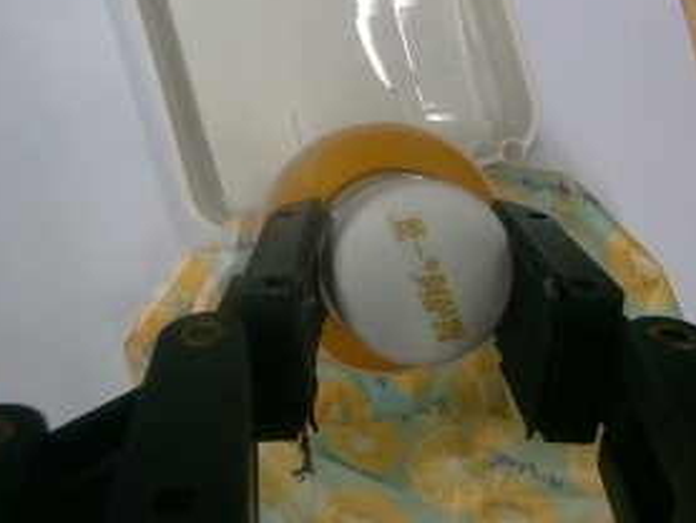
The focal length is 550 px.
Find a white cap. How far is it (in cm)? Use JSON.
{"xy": [415, 265], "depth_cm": 9.1}
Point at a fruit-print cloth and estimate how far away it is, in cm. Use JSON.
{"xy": [423, 453], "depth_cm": 28.0}
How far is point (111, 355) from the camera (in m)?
0.317
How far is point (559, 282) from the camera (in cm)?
7.9
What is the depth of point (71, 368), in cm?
31.4
